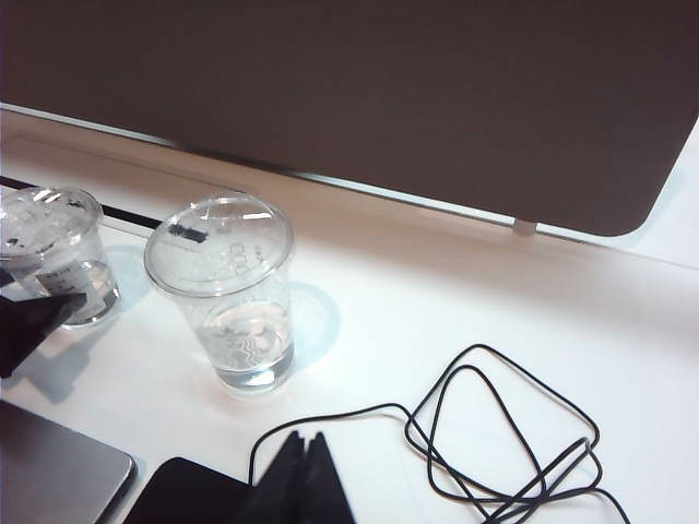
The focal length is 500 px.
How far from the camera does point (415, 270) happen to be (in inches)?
19.73

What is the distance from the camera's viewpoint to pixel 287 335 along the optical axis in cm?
38.6

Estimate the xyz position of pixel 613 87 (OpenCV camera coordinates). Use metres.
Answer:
(0.195, -0.131, 0.378)

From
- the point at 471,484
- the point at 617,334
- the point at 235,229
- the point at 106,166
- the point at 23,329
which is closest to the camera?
the point at 235,229

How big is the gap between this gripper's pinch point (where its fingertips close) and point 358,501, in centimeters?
28.4

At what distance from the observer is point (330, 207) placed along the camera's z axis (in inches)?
22.59

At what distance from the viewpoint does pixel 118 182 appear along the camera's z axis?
0.620 m

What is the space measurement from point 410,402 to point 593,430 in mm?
139

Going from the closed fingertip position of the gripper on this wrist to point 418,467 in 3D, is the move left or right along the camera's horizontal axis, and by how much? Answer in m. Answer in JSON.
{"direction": "right", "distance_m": 0.055}

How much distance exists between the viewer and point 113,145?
680 mm

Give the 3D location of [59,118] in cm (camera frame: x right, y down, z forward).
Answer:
(-43.6, -20.9, 73.4)

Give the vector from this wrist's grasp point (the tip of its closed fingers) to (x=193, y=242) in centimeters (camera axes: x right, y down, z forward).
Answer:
(-9.6, -4.9, 22.7)

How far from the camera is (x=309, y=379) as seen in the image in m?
0.416

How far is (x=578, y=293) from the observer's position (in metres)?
0.474

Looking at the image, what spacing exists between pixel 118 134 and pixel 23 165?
0.407ft

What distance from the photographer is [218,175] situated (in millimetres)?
625

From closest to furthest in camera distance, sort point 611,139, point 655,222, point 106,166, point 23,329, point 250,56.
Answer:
1. point 23,329
2. point 611,139
3. point 250,56
4. point 655,222
5. point 106,166

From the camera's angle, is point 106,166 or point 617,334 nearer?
point 617,334

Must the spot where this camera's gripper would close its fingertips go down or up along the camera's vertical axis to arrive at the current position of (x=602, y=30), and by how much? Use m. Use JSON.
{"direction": "up", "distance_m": 0.199}

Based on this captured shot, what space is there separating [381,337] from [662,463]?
229 mm

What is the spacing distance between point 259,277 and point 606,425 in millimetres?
286

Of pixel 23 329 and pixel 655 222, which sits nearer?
pixel 23 329

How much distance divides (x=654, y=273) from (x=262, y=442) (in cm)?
39.9

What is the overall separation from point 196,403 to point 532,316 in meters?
0.303

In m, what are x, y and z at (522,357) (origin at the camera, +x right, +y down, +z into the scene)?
(0.142, 0.083, 0.425)

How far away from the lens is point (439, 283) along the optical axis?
1.598ft

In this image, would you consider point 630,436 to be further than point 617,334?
No
